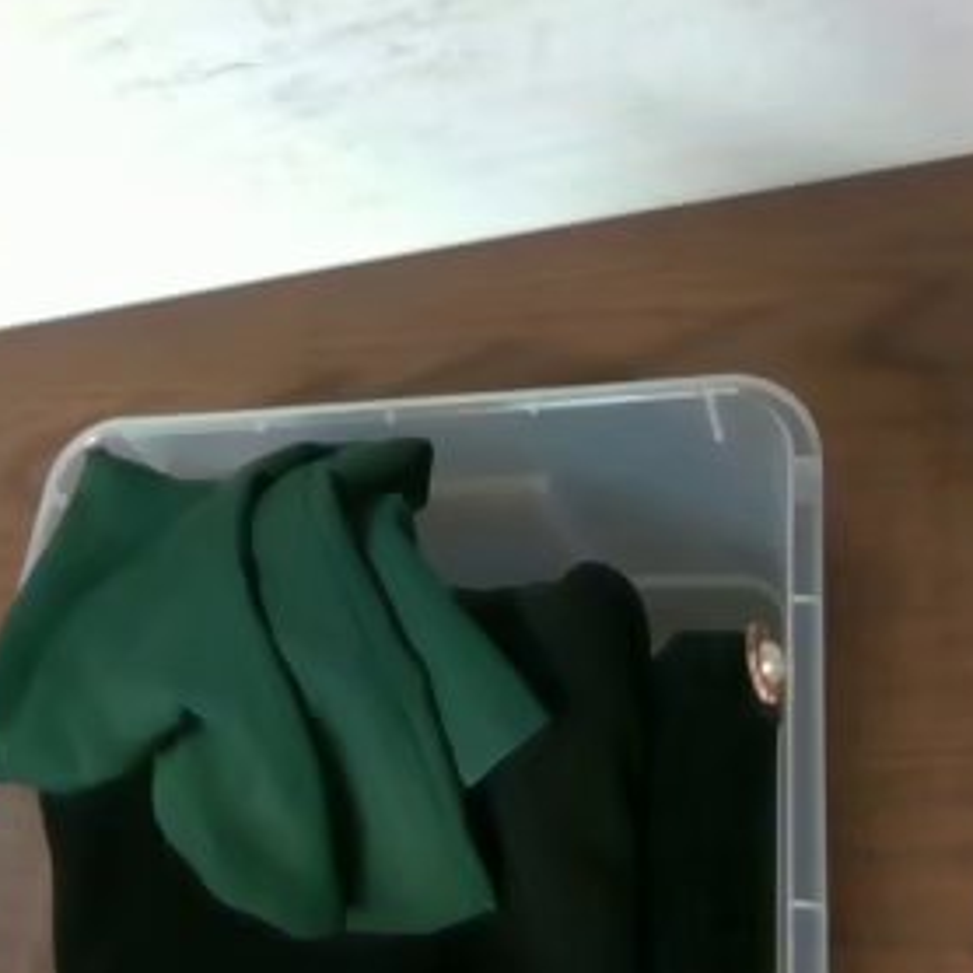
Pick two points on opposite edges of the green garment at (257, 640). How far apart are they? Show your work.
Real span ~ 13.7 cm
Endpoints: (251, 468), (267, 919)
Span in the image = sqrt((267 - 251)**2 + (919 - 468)**2) = 451 px
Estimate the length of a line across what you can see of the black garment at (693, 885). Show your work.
Real span ~ 3.4 cm
Endpoints: (649, 885), (775, 885)
Span in the image = 775 - 649 = 126 px
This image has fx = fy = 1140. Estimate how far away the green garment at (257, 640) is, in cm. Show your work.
Distance = focal length * real span / span in the image = 1140 * 13.7 / 451 = 34.6 cm
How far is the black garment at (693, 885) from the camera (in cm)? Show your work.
Distance = focal length * real span / span in the image = 1140 * 3.4 / 126 = 30.8 cm
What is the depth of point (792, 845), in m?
0.296
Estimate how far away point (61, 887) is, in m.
0.371
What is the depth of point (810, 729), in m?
0.305
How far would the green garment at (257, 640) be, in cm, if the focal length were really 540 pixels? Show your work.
Distance = focal length * real span / span in the image = 540 * 13.7 / 451 = 16.4 cm
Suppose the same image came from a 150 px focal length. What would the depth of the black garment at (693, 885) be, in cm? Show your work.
Distance = focal length * real span / span in the image = 150 * 3.4 / 126 = 4.0 cm
